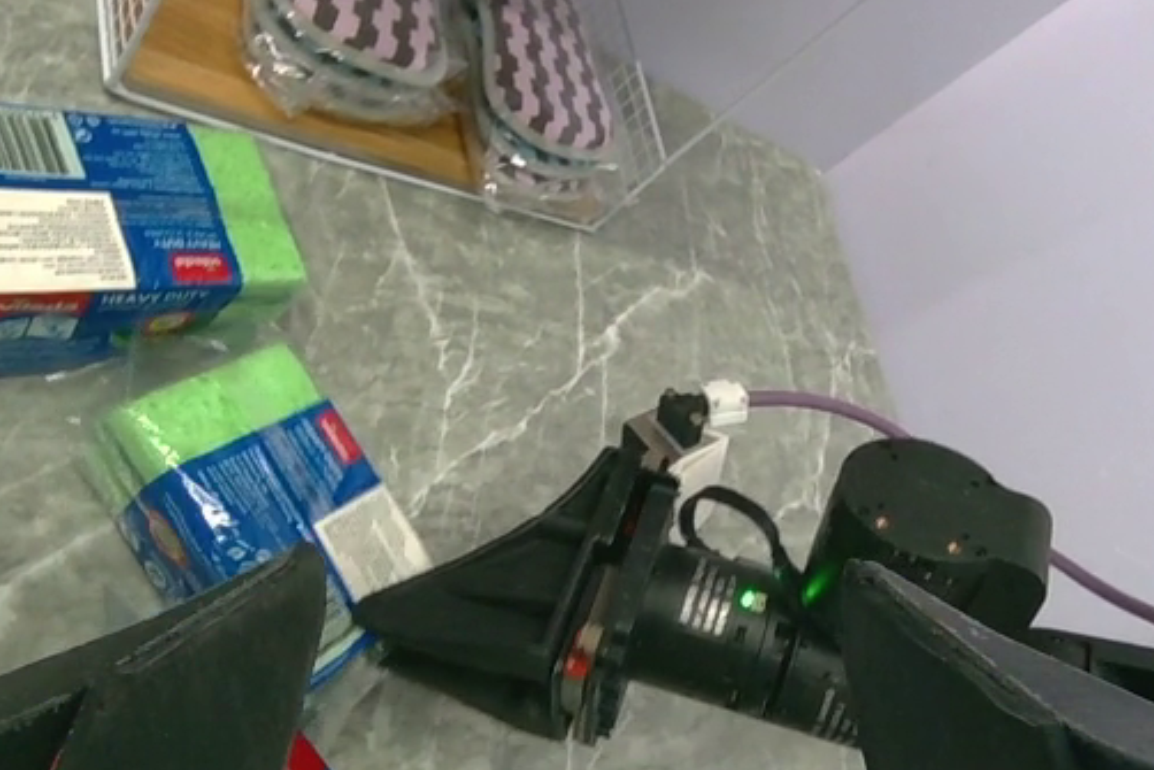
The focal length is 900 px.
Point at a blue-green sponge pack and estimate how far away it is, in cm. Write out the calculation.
Location: (58, 235)
Edge pixels: (86, 113), (106, 358)
Span in the image = √((106 - 86)² + (358 - 113)²) = 246 px
True span ≈ 8.9 cm
Distance = focal length · true span / span in the image = 900 · 8.9 / 246 = 32.6 cm
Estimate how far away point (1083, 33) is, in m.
0.776
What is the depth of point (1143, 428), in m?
0.720
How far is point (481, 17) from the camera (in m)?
0.522
